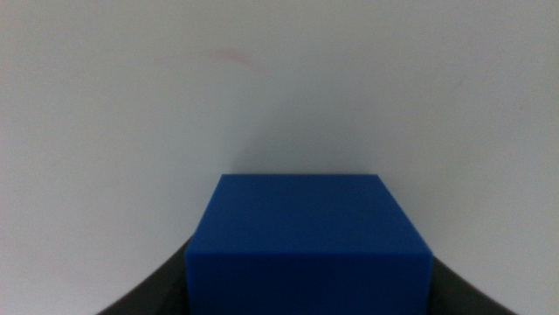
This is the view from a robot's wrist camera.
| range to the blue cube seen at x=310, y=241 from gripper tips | 0.034 metres. |
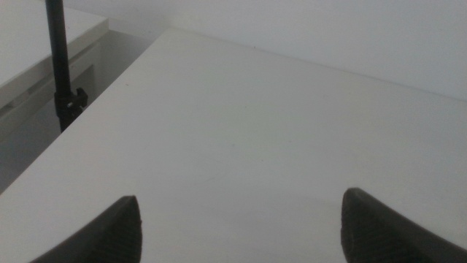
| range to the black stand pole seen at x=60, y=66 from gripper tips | 0.343 metres. |
